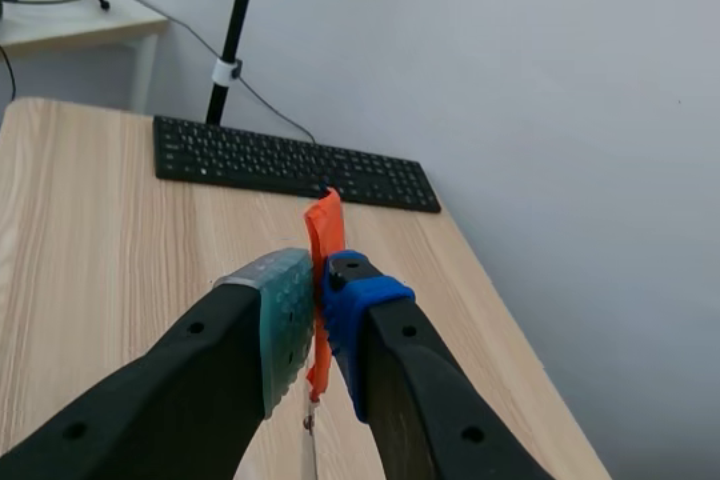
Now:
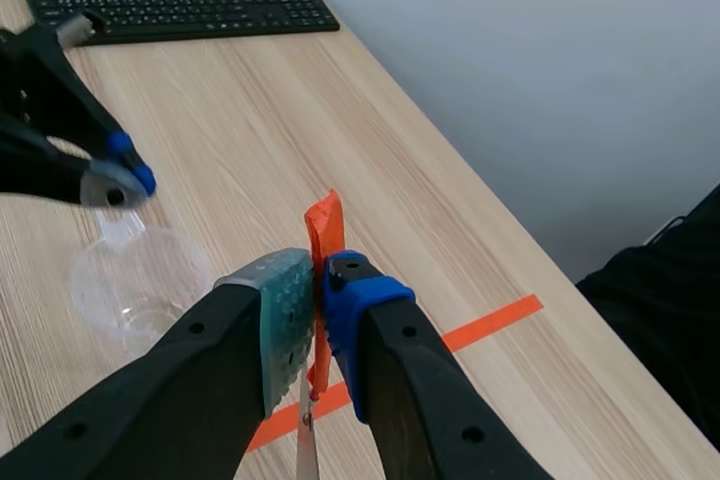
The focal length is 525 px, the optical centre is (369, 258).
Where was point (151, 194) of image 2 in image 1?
hidden
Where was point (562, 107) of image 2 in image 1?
[657, 336]
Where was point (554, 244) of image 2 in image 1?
out of view
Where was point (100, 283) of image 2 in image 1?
hidden
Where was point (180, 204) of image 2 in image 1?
hidden
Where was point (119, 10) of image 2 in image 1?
[234, 155]
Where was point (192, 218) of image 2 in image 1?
hidden
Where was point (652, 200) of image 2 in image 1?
out of view
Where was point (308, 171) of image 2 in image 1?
hidden
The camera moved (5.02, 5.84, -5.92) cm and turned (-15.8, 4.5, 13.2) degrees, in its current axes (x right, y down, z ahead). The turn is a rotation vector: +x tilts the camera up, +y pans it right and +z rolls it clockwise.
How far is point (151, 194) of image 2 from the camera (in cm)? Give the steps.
In image 1: hidden, so can't triangulate
Estimated depth ≈ 24.6 cm
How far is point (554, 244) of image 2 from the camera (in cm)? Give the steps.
In image 1: out of view, so can't triangulate
Estimated depth ≈ 118.6 cm
